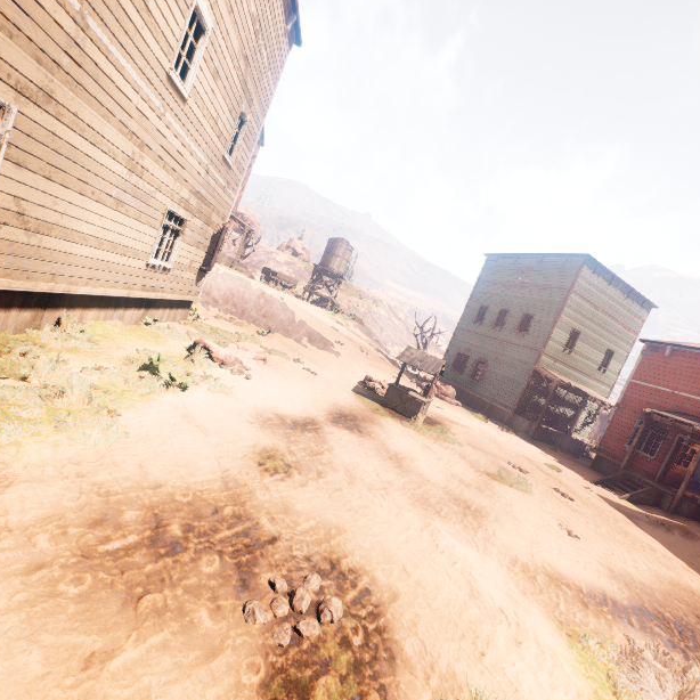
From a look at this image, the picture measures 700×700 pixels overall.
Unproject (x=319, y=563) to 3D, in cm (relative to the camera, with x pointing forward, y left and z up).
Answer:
(383, 32, -226)

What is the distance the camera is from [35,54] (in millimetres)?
4806

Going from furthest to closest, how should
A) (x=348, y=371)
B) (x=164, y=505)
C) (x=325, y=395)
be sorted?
(x=348, y=371), (x=325, y=395), (x=164, y=505)

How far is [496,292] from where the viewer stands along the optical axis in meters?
26.5

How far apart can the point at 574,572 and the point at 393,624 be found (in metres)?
4.13

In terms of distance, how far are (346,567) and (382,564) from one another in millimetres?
534

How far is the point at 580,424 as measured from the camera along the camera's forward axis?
81.8 feet

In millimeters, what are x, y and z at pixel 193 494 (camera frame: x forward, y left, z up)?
(4116, 1770, -1632)

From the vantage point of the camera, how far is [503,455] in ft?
41.6

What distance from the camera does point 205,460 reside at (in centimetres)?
493

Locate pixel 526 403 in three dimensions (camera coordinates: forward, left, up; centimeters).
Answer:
(2235, -1082, -327)

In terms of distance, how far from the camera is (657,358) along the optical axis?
17713 millimetres

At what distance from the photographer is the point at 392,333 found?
49.5 metres

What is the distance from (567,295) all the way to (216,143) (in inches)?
793

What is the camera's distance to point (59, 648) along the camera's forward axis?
86.3 inches

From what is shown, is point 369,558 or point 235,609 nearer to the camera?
point 235,609

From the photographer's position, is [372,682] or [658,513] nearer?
[372,682]

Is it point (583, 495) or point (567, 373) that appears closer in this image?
point (583, 495)

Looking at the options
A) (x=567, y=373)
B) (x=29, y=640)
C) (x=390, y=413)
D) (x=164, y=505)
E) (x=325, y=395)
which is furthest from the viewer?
(x=567, y=373)

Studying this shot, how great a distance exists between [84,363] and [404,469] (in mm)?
6363

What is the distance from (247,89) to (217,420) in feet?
34.5

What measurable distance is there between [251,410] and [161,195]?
5.83 meters

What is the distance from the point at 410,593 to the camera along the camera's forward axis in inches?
155
